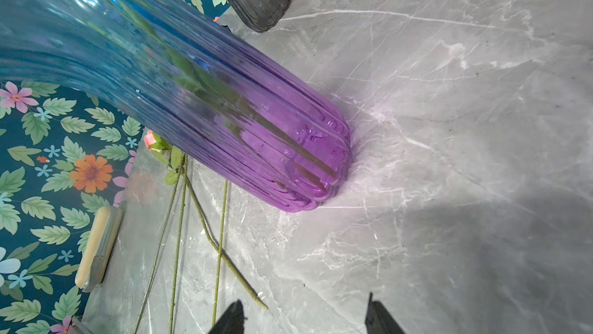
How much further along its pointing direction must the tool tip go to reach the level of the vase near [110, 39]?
Only counting the approach direction, the vase near [110, 39] is forward of the fingertip plane by 8.1 centimetres.

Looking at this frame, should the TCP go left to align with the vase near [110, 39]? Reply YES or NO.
YES

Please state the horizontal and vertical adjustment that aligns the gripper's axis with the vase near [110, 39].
The sideways and vertical offset from the gripper's axis to the vase near [110, 39] is 10.1 centimetres to the left and 9.5 centimetres up.

